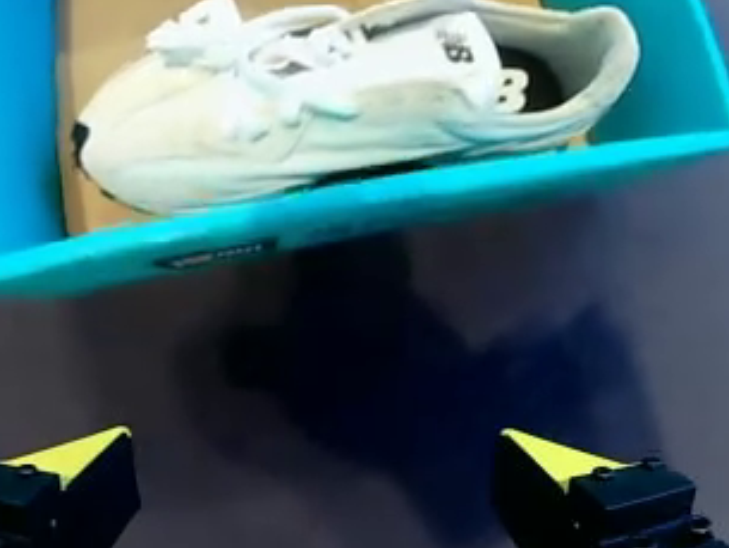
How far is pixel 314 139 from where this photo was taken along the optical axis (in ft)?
0.698

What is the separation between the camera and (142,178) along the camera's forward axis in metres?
0.220

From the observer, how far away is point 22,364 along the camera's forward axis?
26.3 centimetres

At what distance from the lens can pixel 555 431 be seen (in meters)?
0.323

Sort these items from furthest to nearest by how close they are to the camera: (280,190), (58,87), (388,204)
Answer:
(58,87), (280,190), (388,204)

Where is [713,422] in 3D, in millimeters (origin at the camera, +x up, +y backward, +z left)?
(-132, -353, -311)

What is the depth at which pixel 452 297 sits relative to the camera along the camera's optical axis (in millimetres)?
311

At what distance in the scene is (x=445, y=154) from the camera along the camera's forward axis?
0.240 m

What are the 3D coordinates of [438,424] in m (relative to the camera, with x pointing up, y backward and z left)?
(-0.095, -0.307, -0.048)

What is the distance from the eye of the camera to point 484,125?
0.692 ft

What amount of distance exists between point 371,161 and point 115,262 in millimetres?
120

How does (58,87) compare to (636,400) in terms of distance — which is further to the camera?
(636,400)

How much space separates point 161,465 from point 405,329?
17.3cm

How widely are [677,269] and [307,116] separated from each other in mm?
316

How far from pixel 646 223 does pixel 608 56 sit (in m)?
0.175

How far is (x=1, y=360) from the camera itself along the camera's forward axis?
10.22 inches

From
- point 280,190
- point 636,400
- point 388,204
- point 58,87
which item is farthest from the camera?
point 636,400

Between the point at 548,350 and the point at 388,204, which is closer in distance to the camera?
the point at 388,204

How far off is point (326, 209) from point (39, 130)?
7.92 inches

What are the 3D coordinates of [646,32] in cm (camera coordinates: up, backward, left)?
(14.0, -24.1, -17.1)

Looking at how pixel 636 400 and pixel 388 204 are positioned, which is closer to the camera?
pixel 388 204

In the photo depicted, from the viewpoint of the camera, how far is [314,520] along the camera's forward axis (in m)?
0.292

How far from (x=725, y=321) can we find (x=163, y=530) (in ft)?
1.528
